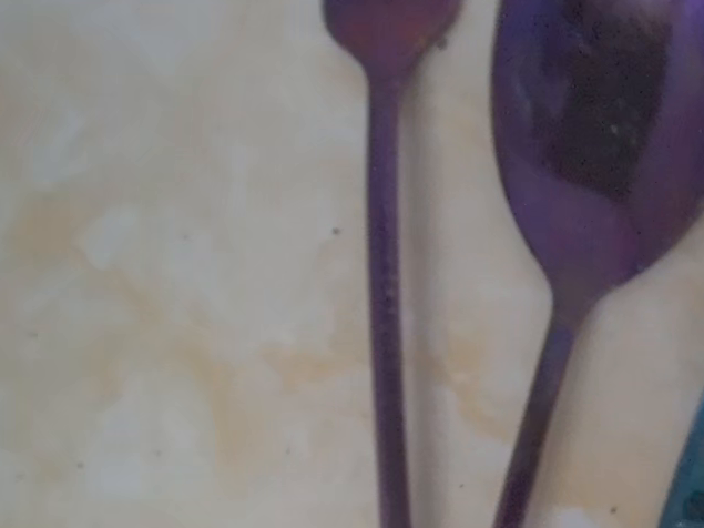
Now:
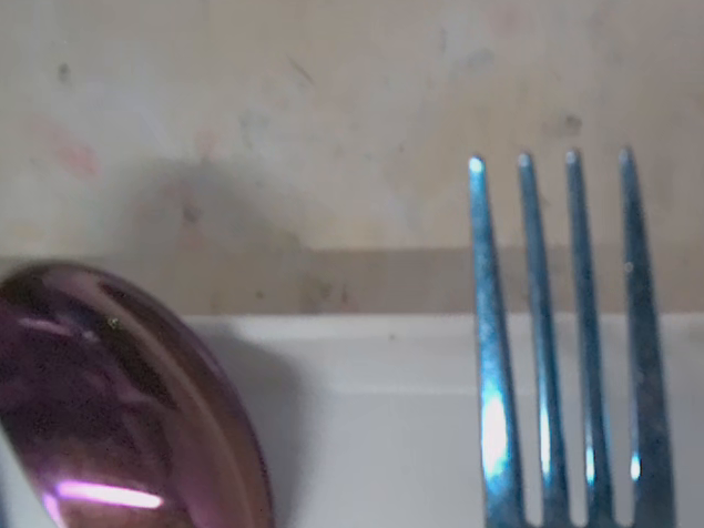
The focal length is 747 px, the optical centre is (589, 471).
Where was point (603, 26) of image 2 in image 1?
out of view
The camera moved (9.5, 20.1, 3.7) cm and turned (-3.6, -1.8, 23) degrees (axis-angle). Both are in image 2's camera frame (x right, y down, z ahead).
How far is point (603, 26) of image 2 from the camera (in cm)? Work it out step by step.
In image 1: out of view, so can't triangulate
Estimated depth ~ 10.0 cm
